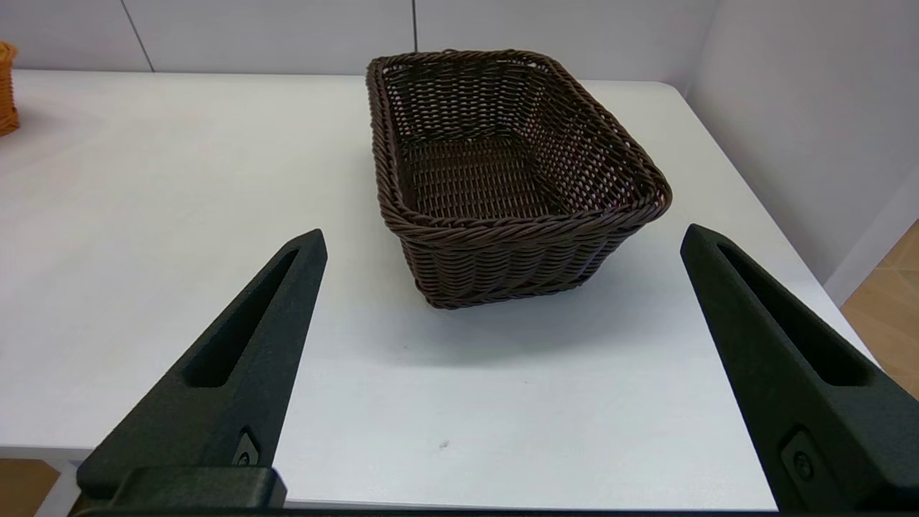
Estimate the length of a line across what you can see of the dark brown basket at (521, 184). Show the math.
True span ≈ 21.4 cm
Edges: (378, 188), (643, 151)
Span in the image = √((643 - 378)² + (188 - 151)²) = 268 px
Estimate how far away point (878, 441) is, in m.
0.068
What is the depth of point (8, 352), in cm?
33.8
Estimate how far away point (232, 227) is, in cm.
45.2
